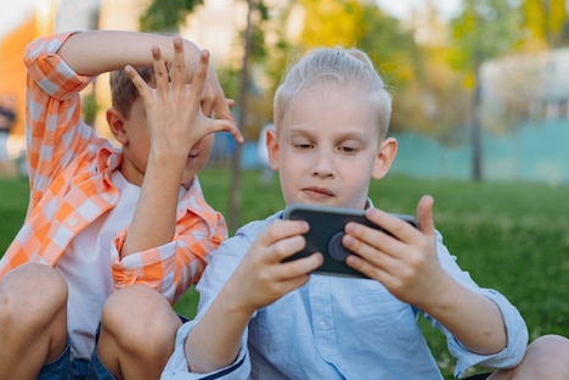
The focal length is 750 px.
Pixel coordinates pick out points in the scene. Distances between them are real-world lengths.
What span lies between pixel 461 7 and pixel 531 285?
84.5ft

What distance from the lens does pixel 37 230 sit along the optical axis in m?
2.30

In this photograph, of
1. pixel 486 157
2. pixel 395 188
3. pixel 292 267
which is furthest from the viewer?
pixel 486 157

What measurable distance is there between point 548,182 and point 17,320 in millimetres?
32013

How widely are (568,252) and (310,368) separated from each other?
18.4ft

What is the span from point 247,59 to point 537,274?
120 inches

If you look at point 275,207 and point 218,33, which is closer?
point 275,207

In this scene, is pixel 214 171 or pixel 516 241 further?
pixel 214 171

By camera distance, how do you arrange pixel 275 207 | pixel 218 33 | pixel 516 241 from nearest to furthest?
1. pixel 516 241
2. pixel 275 207
3. pixel 218 33

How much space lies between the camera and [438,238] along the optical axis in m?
2.00

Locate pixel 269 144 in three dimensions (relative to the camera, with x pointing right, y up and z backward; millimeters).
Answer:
(-43, 129, -2132)

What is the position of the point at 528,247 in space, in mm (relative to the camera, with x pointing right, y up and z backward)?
(2244, -530, -7048)

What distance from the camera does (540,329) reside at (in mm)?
3911

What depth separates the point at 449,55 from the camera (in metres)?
29.6

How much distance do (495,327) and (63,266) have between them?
1296mm

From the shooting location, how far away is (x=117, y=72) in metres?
2.48

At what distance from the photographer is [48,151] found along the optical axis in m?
2.45

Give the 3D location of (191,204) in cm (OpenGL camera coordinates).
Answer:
(-29, -4, -234)

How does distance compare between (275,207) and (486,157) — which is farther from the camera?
(486,157)

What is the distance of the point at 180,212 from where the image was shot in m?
2.30

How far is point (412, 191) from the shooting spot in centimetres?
1564

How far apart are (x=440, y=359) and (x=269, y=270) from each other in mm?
2086

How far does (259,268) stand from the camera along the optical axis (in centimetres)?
153
